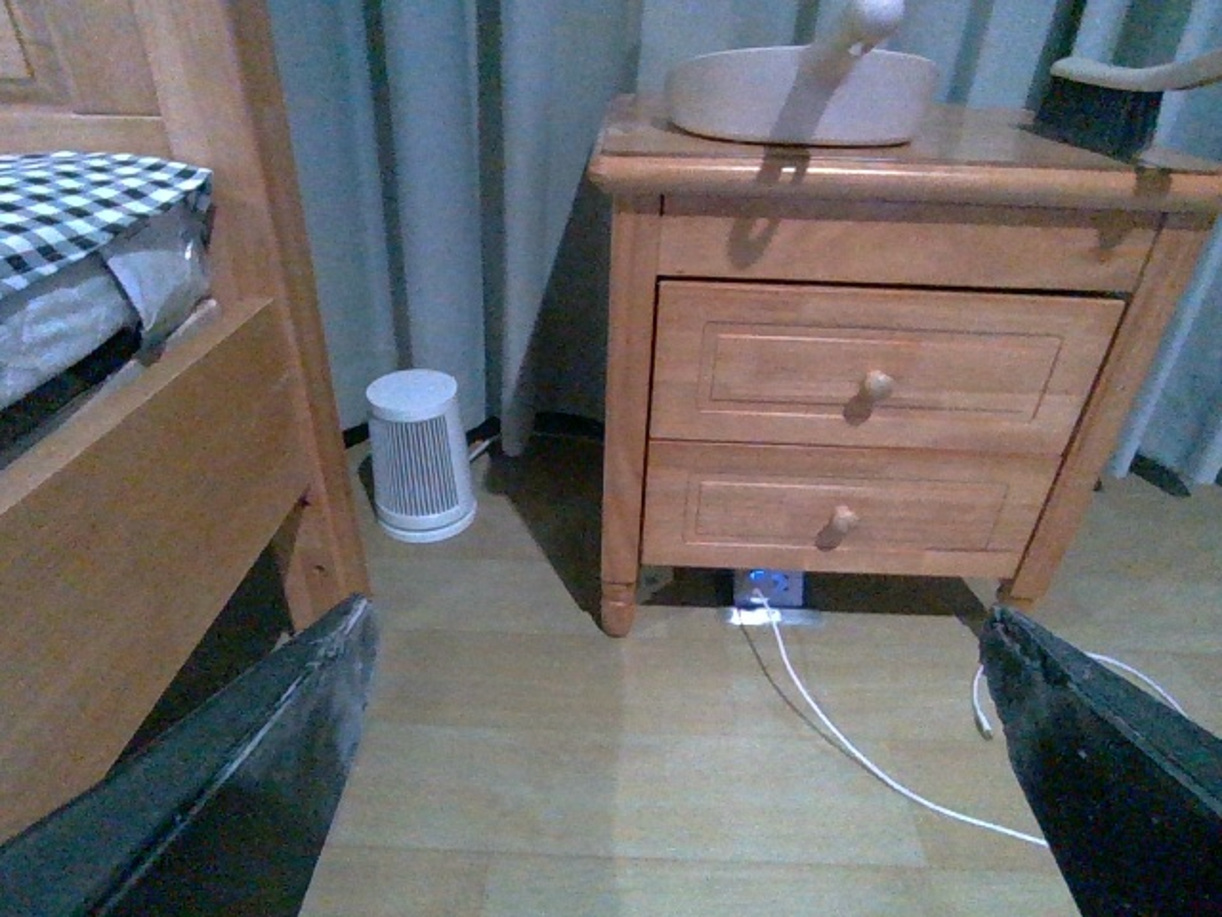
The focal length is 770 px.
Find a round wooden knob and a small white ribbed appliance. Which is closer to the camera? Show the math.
Round wooden knob: at (875, 386), depth: about 65.6 cm
Small white ribbed appliance: at (422, 469), depth: about 89.6 cm
Compare the depths: 65.6 < 89.6
Answer: round wooden knob
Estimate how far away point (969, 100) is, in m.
0.859
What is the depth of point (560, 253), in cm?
100.8
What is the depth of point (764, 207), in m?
0.593
